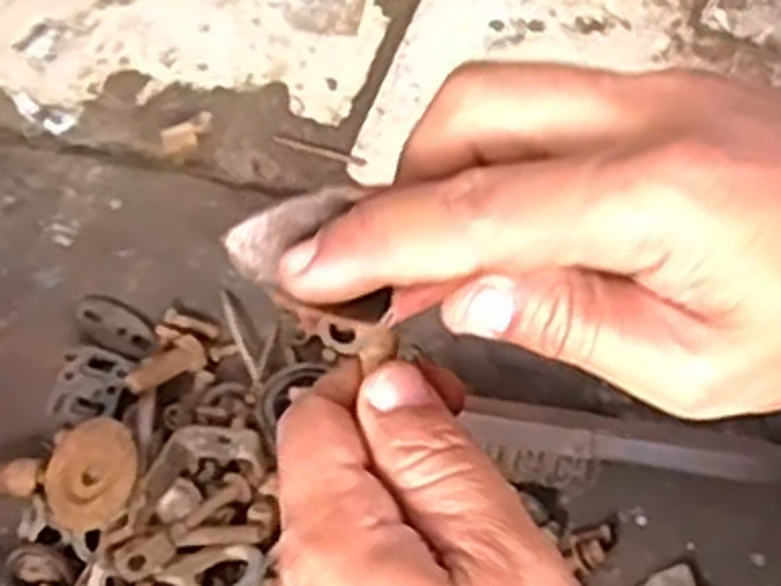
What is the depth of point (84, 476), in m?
0.717
